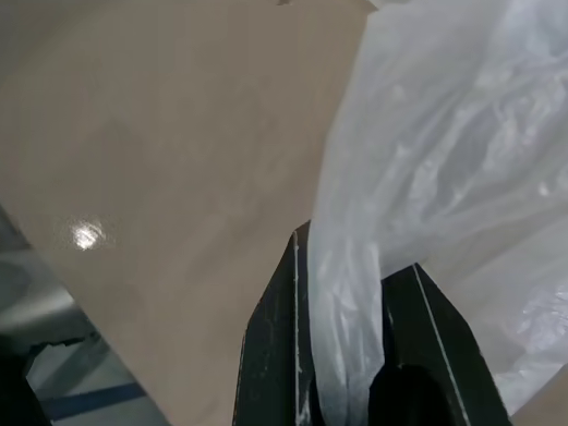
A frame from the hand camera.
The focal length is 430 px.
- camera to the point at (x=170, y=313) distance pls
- 6.7 inches
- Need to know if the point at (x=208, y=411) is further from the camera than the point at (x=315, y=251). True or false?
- True
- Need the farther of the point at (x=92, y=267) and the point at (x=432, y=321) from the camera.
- The point at (x=92, y=267)
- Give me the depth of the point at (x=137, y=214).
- 7.5 inches
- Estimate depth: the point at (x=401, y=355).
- 2.3 inches
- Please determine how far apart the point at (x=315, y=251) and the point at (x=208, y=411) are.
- 4.3 inches
